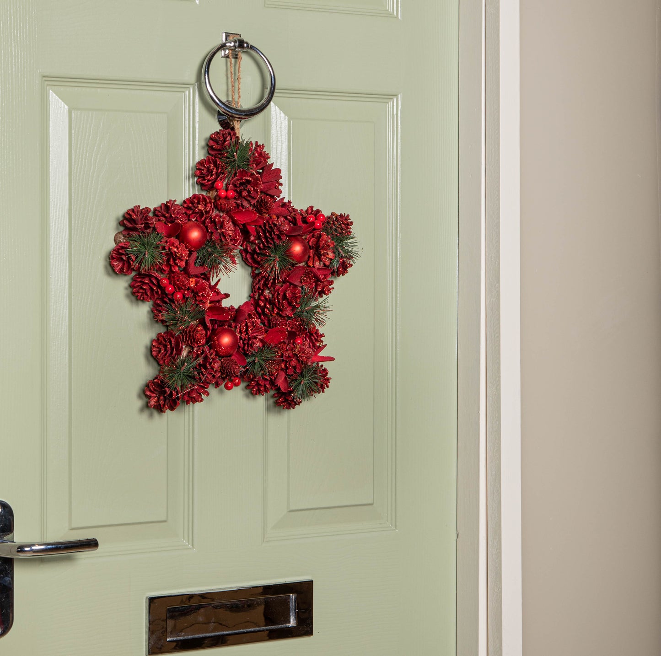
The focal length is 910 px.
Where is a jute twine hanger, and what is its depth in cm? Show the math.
Pixel: (236, 88)
Endpoints: (231, 50), (237, 136)
Size in pixels = sqrt((237 - 231)^2 + (136 - 50)^2) = 86 px
True size ≈ 11.7 cm
Depth = focal length * true size / size in pixels = 910 * 11.7 / 86 = 123.8 cm
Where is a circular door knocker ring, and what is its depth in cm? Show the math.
Pixel: (226, 106)
Endpoints: (230, 39), (246, 118)
Size in pixels = sqrt((246 - 230)^2 + (118 - 39)^2) = 81 px
True size ≈ 10.9 cm
Depth = focal length * true size / size in pixels = 910 * 10.9 / 81 = 122.5 cm
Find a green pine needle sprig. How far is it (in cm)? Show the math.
Pixel: (181, 314)
Endpoints: (160, 320), (203, 309)
Size in pixels = sqrt((203 - 160)^2 + (320 - 309)^2) = 44 px
True size ≈ 5.8 cm
Depth = focal length * true size / size in pixels = 910 * 5.8 / 44 = 120.0 cm
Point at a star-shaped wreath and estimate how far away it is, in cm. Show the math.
Pixel: (213, 252)
Endpoints: (225, 124), (253, 393)
Size in pixels = sqrt((253 - 225)^2 + (393 - 124)^2) = 270 px
True size ≈ 36.1 cm
Depth = focal length * true size / size in pixels = 910 * 36.1 / 270 = 121.7 cm
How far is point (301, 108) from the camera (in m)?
1.26
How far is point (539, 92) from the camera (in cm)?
129.0
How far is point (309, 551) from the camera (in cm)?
127.1
